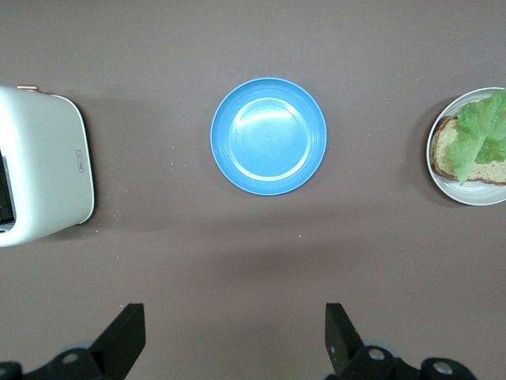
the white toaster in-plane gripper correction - 29.3 cm to the left, 5.4 cm up
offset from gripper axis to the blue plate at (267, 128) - 3.1 cm to the right, 14.2 cm up
